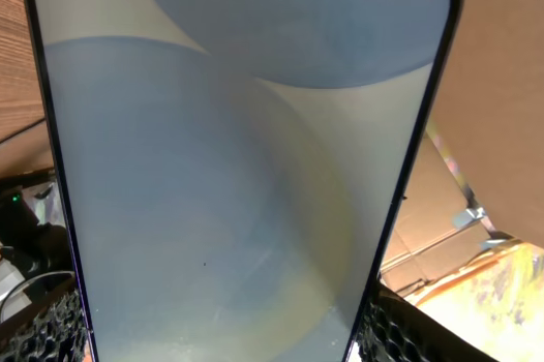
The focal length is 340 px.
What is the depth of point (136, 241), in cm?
7.8
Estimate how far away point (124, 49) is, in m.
0.06
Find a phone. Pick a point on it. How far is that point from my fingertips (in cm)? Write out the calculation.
Where the fingertips would meet: at (226, 295), depth ≈ 9.5 cm
Phone: at (239, 98), depth ≈ 6.5 cm
Forward = object depth − fingertip depth = 6.5 − 9.5 = -3.0 cm
Right of the fingertips ≈ 0.3 cm
Down from the fingertips ≈ -4.9 cm
Total distance = √(forward² + right² + down²) = √((-3.0)² + 0.3² + (-4.9)²) = 5.8 cm
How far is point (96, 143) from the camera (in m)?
0.07
